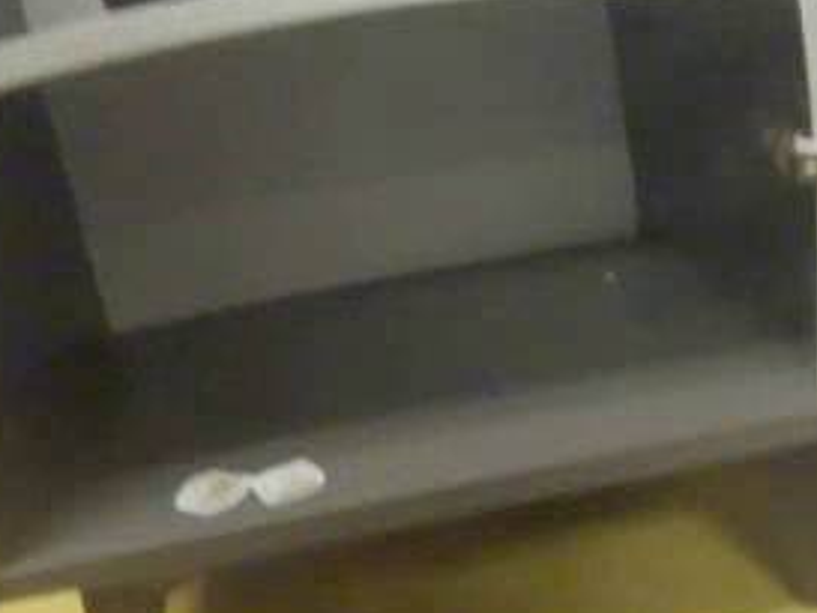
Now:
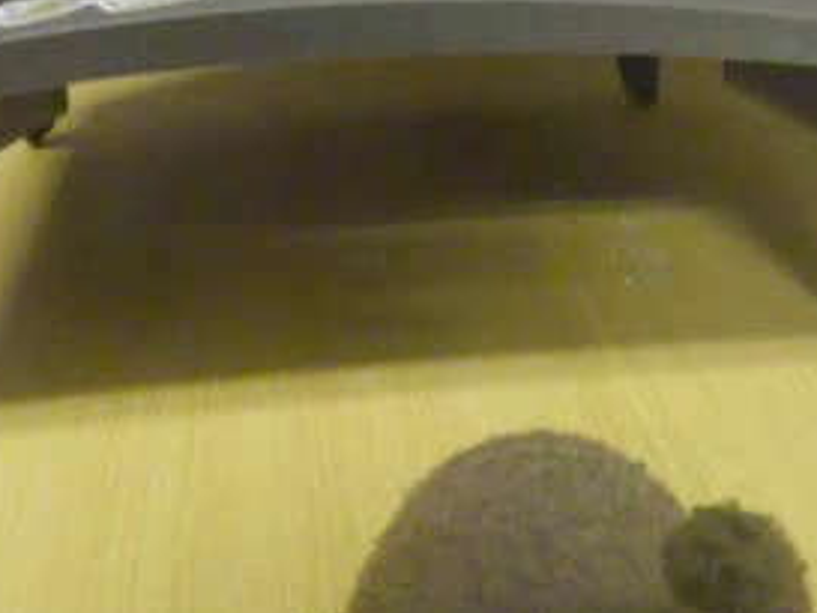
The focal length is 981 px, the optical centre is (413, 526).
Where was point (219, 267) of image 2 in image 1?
out of view
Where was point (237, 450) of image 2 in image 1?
out of view
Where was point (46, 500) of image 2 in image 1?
out of view
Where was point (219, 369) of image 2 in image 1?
out of view
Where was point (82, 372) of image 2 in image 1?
out of view
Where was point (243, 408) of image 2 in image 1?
out of view
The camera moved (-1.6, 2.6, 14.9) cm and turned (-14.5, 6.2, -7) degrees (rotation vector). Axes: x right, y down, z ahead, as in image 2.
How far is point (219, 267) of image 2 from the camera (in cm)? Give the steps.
In image 1: out of view, so can't triangulate
Depth ≈ 33.2 cm
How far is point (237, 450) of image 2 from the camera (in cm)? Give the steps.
In image 1: out of view, so can't triangulate
Depth ≈ 26.3 cm
